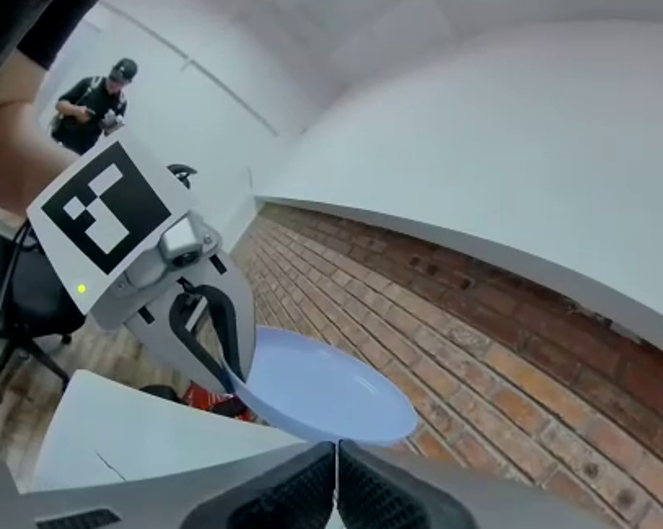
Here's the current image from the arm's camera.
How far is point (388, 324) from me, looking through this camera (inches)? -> Depth: 29.4 inches.
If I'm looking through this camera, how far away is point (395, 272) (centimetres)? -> Around 86.5 centimetres.
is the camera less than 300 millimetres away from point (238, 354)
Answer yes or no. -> Yes
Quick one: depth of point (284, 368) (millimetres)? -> The depth is 265 millimetres.
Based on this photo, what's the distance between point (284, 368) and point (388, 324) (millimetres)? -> Looks like 542 millimetres.
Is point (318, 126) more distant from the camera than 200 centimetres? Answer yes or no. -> Yes
